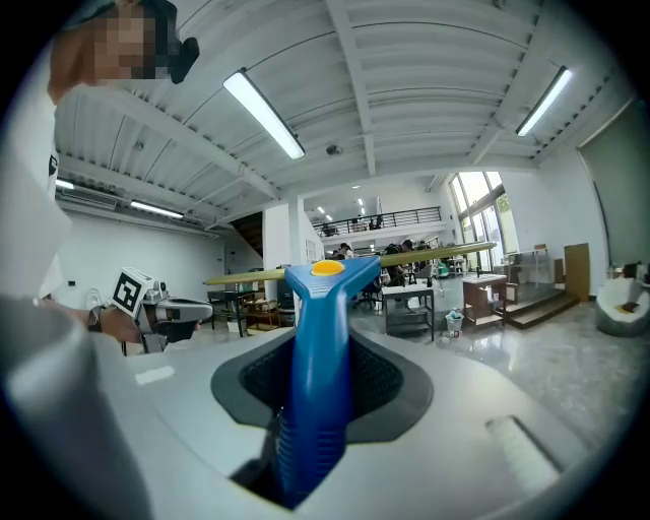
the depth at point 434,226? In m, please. 4.59 m
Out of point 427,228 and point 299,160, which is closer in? point 299,160
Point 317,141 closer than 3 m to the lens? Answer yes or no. yes
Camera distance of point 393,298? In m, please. 2.05 m
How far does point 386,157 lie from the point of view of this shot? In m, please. 2.26 m
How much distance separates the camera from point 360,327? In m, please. 2.50 m
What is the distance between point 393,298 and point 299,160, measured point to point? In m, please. 2.57 m
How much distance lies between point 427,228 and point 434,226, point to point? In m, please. 0.26 m
